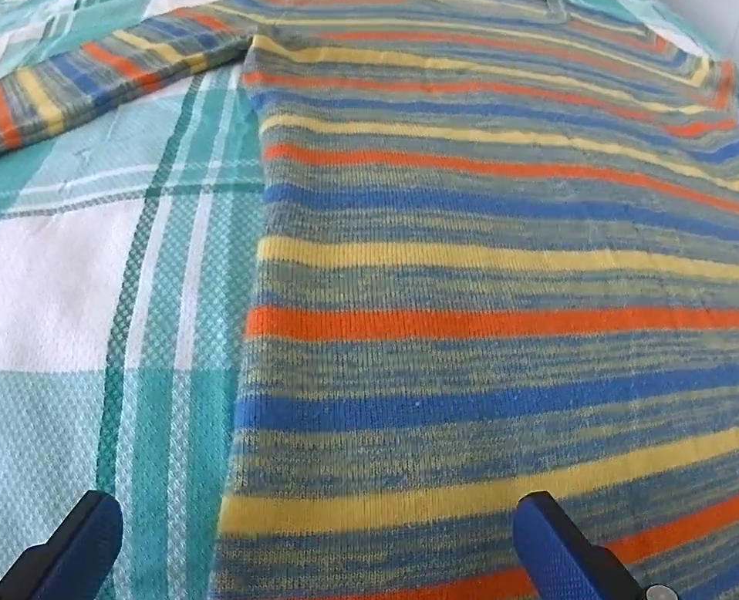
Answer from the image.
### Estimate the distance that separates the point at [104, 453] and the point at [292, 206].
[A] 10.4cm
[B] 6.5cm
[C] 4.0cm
A

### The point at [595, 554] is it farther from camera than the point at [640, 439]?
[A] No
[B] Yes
A

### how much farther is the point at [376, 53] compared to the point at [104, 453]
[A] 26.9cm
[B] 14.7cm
B

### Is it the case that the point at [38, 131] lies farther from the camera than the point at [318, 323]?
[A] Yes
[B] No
A

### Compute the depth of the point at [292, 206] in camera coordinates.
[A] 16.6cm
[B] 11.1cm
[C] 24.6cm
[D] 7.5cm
A

